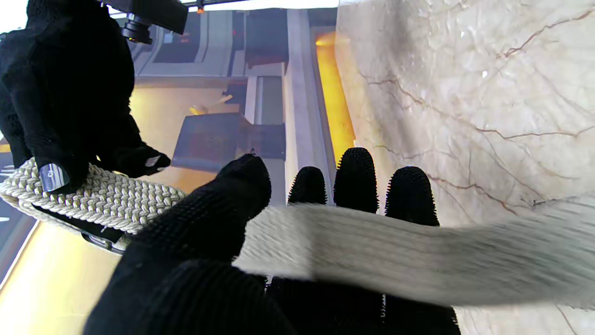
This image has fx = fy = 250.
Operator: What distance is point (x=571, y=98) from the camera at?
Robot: It's about 14.0 cm away.
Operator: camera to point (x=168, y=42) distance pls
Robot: 84.6 cm from the camera.
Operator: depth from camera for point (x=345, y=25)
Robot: Roughly 64.4 cm.
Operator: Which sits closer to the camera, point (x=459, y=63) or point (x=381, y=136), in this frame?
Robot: That's point (x=459, y=63).
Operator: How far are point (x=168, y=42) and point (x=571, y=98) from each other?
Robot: About 99.1 cm.
